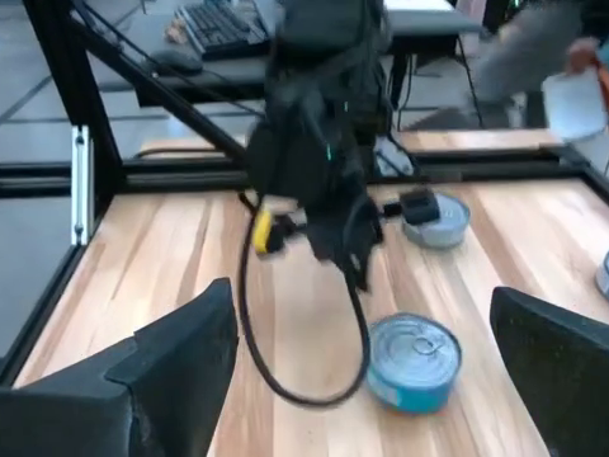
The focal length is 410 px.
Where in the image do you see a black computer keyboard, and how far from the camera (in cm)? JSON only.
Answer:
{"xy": [215, 27], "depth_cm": 98.9}

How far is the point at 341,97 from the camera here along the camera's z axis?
316 millimetres

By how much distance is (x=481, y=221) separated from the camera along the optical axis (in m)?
0.561

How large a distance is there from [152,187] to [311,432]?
0.430 metres

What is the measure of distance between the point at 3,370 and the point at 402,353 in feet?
1.213

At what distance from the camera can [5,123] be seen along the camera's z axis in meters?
2.766

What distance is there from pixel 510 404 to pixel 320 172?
0.269 meters

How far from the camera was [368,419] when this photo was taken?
0.349m

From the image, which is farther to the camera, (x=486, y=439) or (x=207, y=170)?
(x=207, y=170)

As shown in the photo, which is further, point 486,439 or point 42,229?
point 42,229

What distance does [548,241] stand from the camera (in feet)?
1.719

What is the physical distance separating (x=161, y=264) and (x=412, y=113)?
2.794 metres

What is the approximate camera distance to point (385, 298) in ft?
1.495

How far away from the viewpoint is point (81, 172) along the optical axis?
555 millimetres

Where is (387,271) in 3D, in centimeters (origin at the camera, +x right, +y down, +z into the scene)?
(10.0, 5.1, 49.0)

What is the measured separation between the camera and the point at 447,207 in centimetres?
53.0

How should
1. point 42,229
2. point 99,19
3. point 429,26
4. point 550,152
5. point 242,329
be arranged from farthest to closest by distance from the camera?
point 429,26 > point 550,152 > point 42,229 > point 99,19 > point 242,329

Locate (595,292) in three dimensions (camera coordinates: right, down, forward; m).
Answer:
(0.338, 0.075, 0.454)
